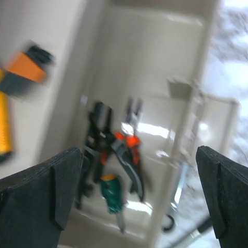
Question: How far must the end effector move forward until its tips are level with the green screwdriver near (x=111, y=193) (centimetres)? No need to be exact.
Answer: Approximately 4 centimetres.

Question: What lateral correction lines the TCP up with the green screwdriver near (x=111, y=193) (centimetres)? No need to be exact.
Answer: Left 5 centimetres.

